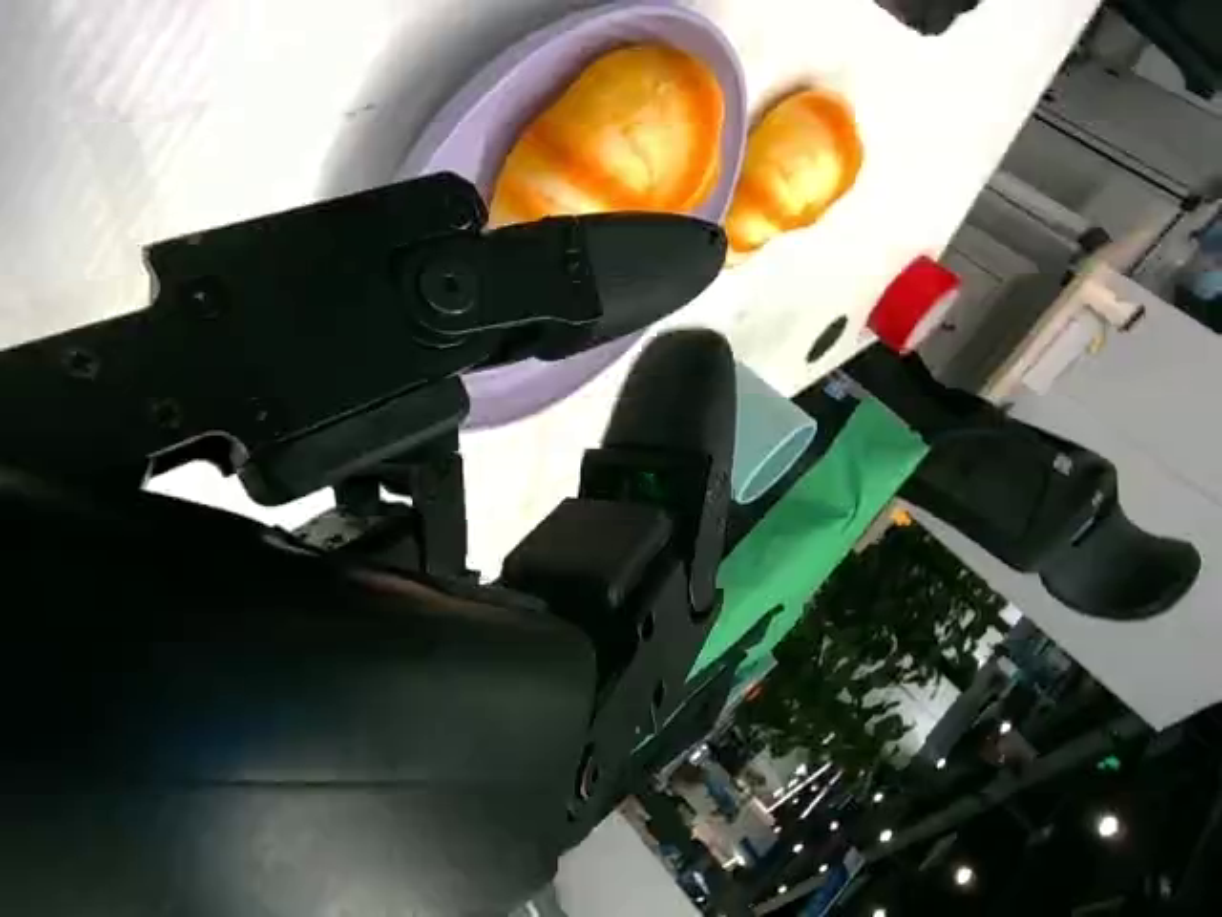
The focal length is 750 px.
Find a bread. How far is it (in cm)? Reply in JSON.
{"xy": [631, 138], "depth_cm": 25.8}
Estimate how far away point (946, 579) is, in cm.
416.2
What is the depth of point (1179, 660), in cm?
220.1
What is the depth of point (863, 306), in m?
0.753
